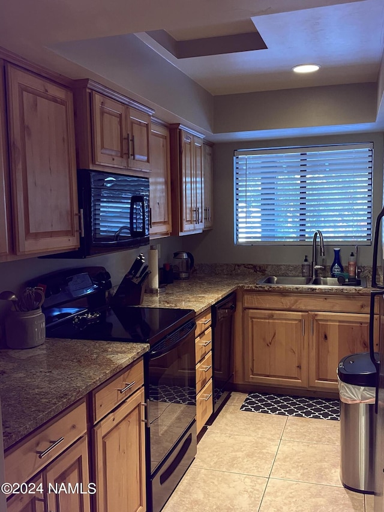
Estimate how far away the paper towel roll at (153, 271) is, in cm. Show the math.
Opposite edges: (153, 248), (153, 289)
True size ≈ 29.9 cm
Apparent size = 289 - 248 = 41 px
Focal length ≈ 470 px
Distance from the camera = focal length · true size / apparent size = 470 · 29.9 / 41 = 342.8 cm
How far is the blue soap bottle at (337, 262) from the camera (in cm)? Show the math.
Opposite edges: (337, 248), (337, 277)
True size ≈ 25.4 cm
Apparent size = 277 - 248 = 29 px
Distance from the camera = focal length · true size / apparent size = 470 · 25.4 / 29 = 411.7 cm
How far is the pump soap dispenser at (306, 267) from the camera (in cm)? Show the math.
Opposite edges: (306, 255), (305, 277)
True size ≈ 19.5 cm
Apparent size = √((306 - 305)² + (277 - 255)²) = 22 px
Distance from the camera = focal length · true size / apparent size = 470 · 19.5 / 22 = 416.6 cm
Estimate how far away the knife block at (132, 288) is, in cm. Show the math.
Opposite edges: (112, 296), (143, 296)
True size ≈ 19.5 cm
Apparent size = 143 - 112 = 31 px
Distance from the camera = focal length · true size / apparent size = 470 · 19.5 / 31 = 295.6 cm
